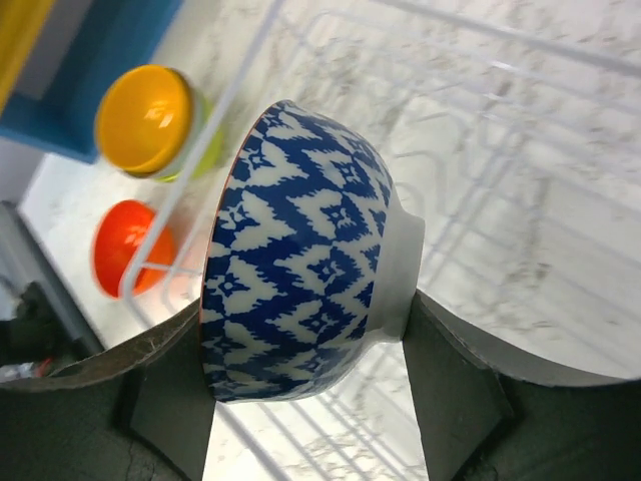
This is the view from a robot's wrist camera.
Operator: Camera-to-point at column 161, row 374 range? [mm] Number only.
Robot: 84
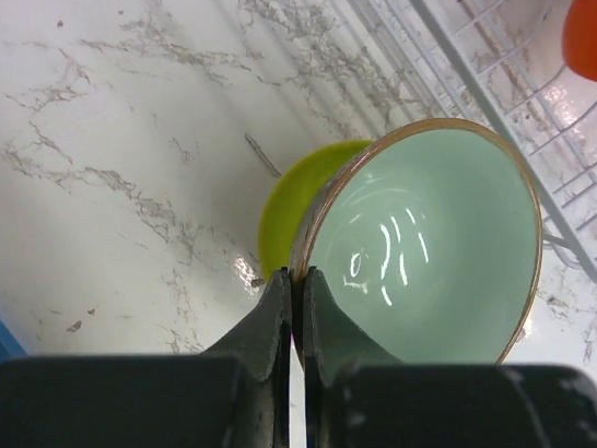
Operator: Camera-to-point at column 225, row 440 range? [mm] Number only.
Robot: 36
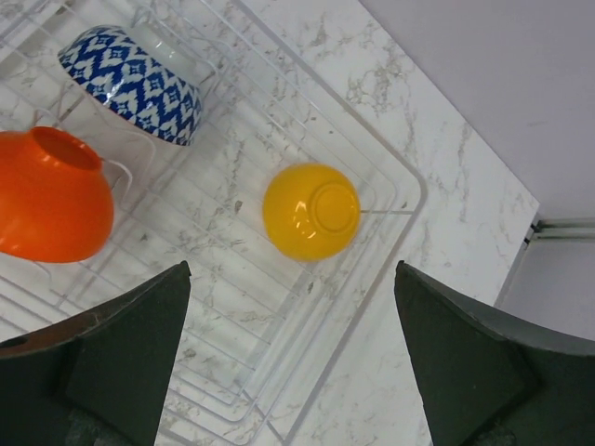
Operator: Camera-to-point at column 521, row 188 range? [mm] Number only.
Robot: 582
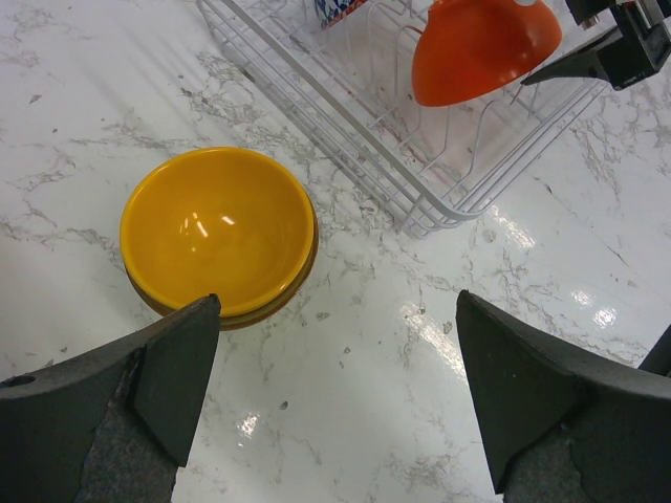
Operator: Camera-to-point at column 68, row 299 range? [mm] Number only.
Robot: 316
